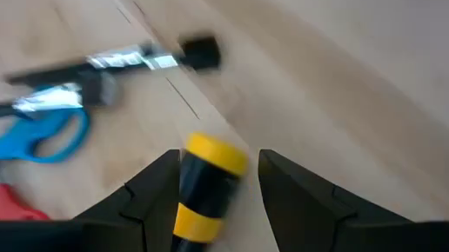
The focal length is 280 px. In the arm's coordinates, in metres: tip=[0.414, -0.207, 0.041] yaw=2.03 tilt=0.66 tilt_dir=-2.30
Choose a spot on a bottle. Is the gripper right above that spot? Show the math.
Bottle: at (206, 187)
Spot straight below the gripper: (233, 165)
Gap right in the image: about -0.013 m
Gap up in the image: about -0.010 m
Image right, in the arm's axes = (cos(yaw), sin(yaw)) = (cos(2.03), sin(2.03)) = (-0.443, 0.896)
Image up, in the arm's axes = (-sin(yaw), cos(yaw)) = (-0.896, -0.443)
Move = gap right * image right + gap up * image up = -0.013 * (-0.443, 0.896) + (-0.010) * (-0.896, -0.443) = (0.015, -0.007) m
Target = tip + move = (0.414, -0.207) + (0.015, -0.007) = (0.429, -0.214) m
Distance to move = sqrt(0.015^2 + (-0.007)^2) = 0.017 m
Lined up (within 0.02 m)? 0.017 < 0.02, so yes
